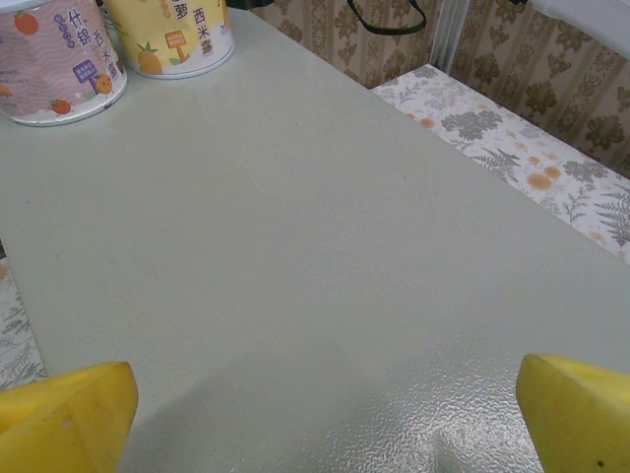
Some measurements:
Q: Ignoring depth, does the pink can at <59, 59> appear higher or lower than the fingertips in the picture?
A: higher
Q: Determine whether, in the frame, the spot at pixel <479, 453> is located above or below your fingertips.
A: below
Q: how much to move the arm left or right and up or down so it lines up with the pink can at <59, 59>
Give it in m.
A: 0.138 m to the left; 0.069 m up
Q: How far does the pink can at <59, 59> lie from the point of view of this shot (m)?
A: 0.198 m
